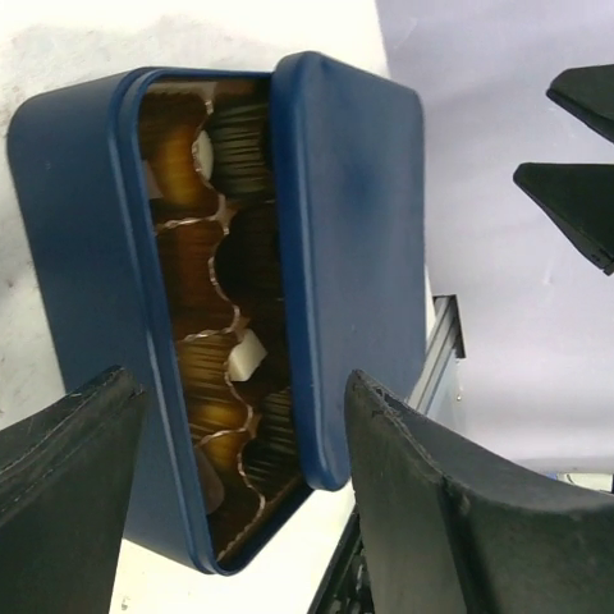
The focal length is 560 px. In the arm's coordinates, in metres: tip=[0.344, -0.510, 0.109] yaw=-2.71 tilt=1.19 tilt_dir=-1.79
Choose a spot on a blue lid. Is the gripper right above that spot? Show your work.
Blue lid: at (348, 147)
Going straight down, the gripper lands at: (35, 351)
Gap right in the picture ≈ 0.104 m
Gap up in the picture ≈ 0.084 m
Picture right, in the arm's axes = (cos(yaw), sin(yaw)) = (cos(-2.71), sin(-2.71)) = (-0.908, -0.418)
Picture up, in the arm's axes = (-sin(yaw), cos(yaw)) = (0.418, -0.908)
Move = gap right × picture right + gap up × picture up = 0.104 × (-0.908, -0.418) + 0.084 × (0.418, -0.908) = (-0.059, -0.120) m
New position = tip + move = (0.344, -0.510) + (-0.059, -0.120) = (0.285, -0.630) m
Length of the move = √((-0.059)² + (-0.120)²) = 0.134 m
Lined up (within 0.02 m)? 0.134 ≥ 0.02, so no
